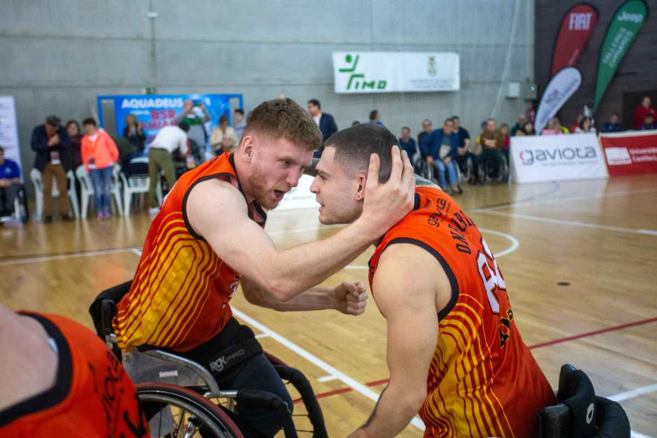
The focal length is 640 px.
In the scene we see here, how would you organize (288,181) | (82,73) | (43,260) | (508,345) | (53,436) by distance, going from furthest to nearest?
(82,73) > (43,260) > (288,181) > (508,345) > (53,436)

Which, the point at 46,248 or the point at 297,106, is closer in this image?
the point at 297,106

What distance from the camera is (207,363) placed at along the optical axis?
7.61ft

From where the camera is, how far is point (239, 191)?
2072mm

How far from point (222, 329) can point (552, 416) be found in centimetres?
130

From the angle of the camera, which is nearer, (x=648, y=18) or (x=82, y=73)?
(x=82, y=73)

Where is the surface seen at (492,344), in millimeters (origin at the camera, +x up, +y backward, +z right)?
(-344, -1758, 451)

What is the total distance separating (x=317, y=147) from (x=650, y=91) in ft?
59.2

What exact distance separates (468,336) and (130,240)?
751 cm

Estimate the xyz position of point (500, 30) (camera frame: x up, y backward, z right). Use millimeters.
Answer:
(5619, -19078, 5153)

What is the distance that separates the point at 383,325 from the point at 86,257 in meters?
4.32

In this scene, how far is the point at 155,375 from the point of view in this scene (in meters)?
2.20

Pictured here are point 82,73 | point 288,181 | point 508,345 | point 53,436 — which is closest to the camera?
point 53,436

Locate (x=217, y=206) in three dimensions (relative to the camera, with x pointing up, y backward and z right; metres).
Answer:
(0.04, -1.96, -0.34)

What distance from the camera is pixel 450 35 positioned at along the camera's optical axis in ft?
60.1

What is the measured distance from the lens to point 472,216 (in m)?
9.53

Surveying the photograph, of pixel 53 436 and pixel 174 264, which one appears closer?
pixel 53 436

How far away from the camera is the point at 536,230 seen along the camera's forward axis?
8133mm

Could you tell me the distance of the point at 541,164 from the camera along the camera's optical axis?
14.0 metres

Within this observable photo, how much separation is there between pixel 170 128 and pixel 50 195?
2332mm

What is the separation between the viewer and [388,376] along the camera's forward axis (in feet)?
12.1

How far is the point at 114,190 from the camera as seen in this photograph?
37.7 feet

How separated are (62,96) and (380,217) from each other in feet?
47.1
